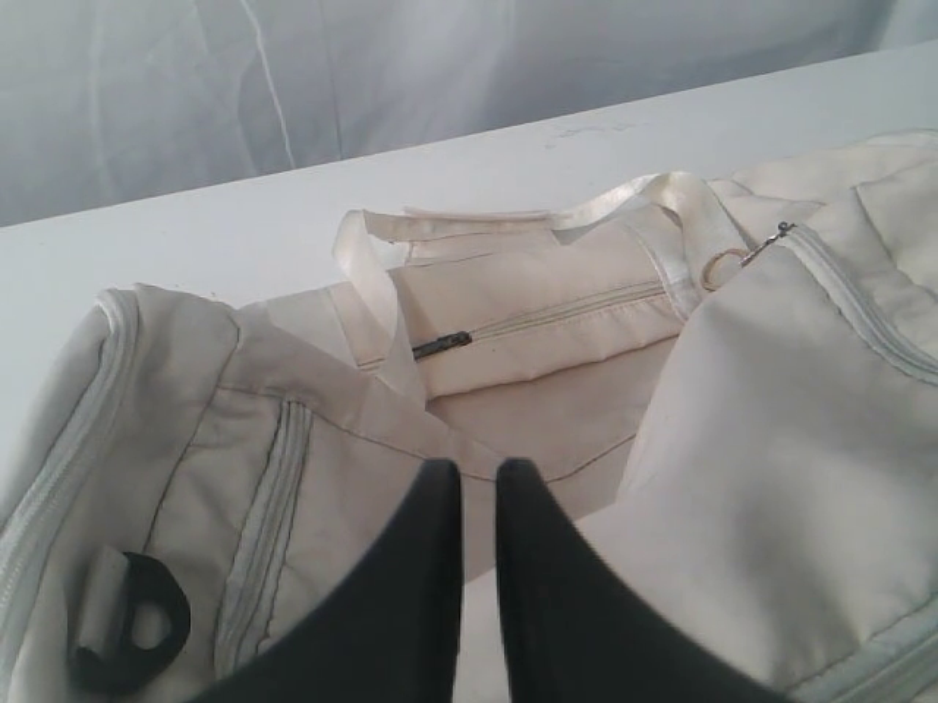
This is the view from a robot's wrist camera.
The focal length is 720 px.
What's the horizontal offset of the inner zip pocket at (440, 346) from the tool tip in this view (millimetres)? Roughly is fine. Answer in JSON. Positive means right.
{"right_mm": -19}

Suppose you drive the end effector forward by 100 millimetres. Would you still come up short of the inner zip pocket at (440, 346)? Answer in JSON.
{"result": true}

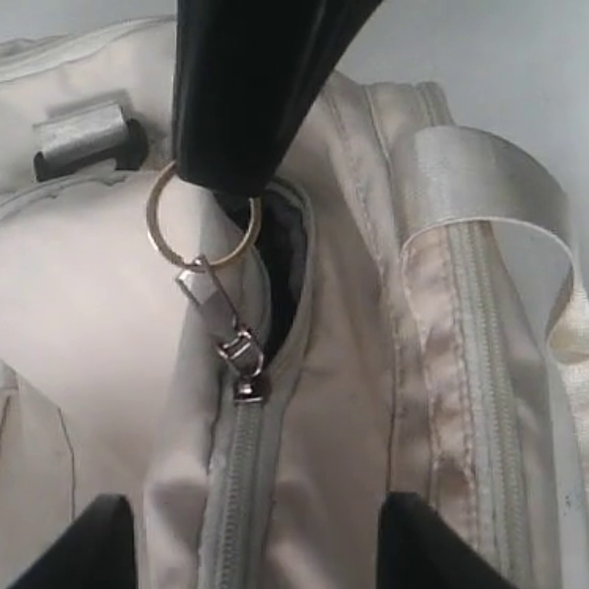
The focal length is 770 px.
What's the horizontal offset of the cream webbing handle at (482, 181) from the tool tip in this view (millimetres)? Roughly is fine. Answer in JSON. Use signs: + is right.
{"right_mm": 67}

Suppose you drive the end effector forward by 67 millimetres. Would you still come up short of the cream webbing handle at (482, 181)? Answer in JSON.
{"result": true}

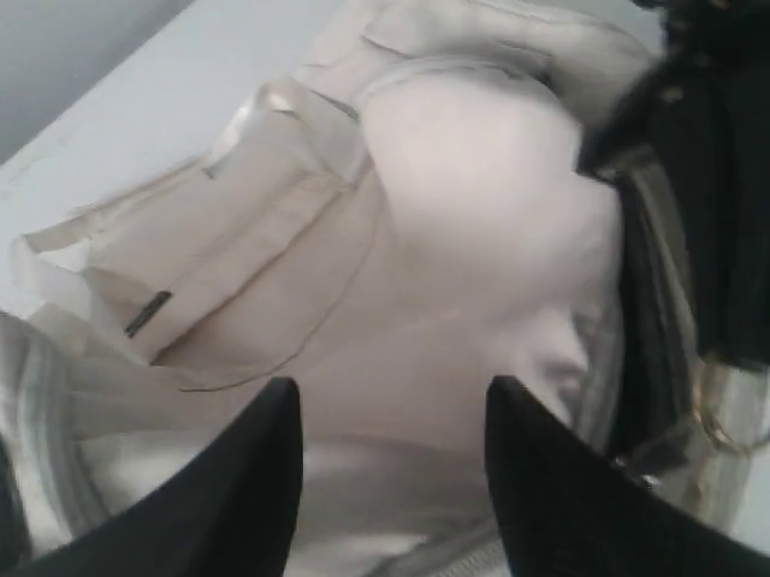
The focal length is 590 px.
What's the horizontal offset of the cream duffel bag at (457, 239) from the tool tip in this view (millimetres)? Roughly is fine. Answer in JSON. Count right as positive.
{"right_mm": 39}

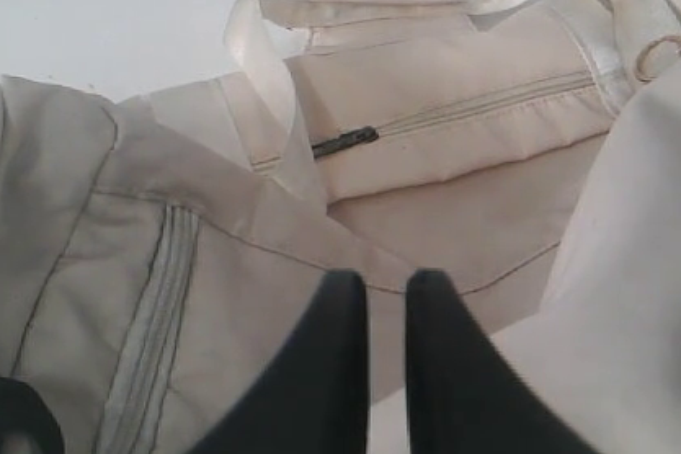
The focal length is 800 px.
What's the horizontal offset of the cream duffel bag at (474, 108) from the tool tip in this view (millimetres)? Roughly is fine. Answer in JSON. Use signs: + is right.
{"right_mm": 55}

